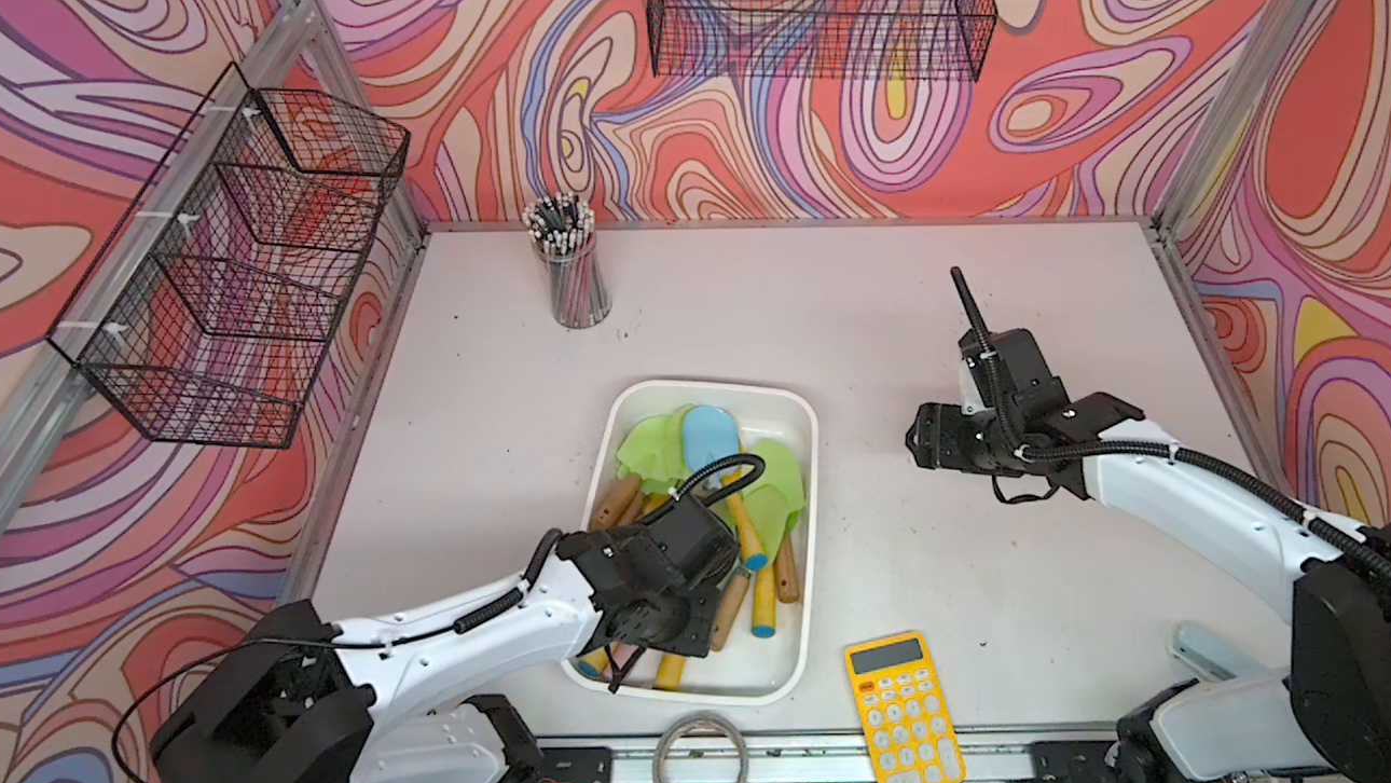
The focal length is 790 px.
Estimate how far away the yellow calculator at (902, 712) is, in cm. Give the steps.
Real size ≈ 8.6 cm
Edge pixels: (860, 723), (944, 702)
Apparent size = sqrt((944 - 860)^2 + (723 - 702)^2) = 87 px
Depth = focal length * real size / apparent size = 790 * 8.6 / 87 = 78.1 cm
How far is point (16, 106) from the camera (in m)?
0.60
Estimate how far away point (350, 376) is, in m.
1.09
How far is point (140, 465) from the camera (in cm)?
71.9
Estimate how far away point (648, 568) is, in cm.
65.6
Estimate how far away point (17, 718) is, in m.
0.59
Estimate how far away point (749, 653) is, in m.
0.82
